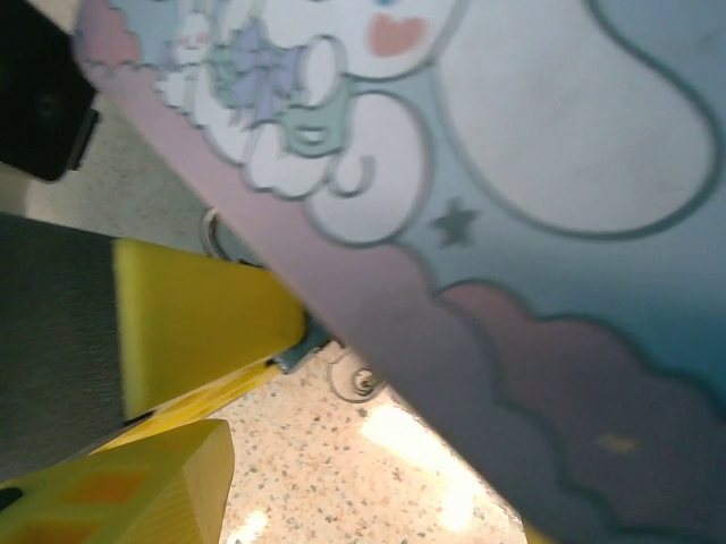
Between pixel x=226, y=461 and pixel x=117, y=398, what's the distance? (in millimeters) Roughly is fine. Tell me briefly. Best guess: 25 millimeters.
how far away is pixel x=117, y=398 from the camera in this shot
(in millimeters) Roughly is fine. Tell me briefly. I'd say 81 millimeters.
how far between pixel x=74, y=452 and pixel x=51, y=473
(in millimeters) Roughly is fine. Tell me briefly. About 12 millimeters apart.
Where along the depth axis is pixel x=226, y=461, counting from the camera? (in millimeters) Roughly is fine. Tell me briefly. I'd say 91 millimeters.
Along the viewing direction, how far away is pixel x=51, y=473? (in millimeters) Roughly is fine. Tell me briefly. Maybe 69 millimeters.
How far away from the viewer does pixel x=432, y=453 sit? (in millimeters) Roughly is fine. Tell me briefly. Depth: 144 millimeters.
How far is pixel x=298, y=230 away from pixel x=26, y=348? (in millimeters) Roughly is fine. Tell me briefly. Close to 59 millimeters.
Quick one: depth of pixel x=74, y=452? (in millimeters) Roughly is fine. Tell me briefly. Somewhere near 80 millimeters.
